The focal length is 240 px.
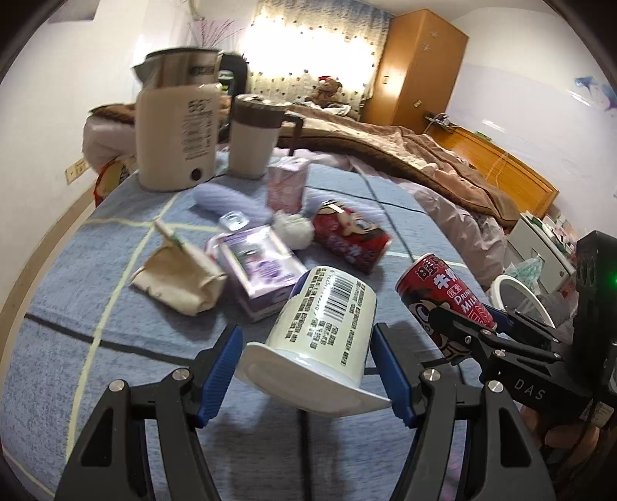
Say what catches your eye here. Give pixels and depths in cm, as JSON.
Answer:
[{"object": "white yogurt cup", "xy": [327, 327], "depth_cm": 9.3}]

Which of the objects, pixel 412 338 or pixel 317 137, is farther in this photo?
pixel 317 137

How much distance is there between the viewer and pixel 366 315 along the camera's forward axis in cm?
10.7

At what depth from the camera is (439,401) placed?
59mm

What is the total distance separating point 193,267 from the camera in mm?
163

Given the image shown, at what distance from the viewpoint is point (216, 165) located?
0.381 m

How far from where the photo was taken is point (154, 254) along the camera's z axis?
17.8cm

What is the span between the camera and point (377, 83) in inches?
76.35

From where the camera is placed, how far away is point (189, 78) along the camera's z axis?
208mm

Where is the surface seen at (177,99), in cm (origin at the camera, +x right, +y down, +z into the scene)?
(-16.4, -21.4, 21.6)

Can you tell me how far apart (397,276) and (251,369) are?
221 mm

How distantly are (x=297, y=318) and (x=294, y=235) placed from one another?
14.4 centimetres

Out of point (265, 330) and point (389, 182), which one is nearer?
point (265, 330)

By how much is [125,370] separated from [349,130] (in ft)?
5.486

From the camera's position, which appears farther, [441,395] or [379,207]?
[379,207]

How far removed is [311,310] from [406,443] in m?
0.137

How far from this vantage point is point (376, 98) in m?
1.992

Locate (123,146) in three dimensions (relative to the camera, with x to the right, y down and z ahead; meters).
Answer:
(-0.491, -0.323, 0.440)
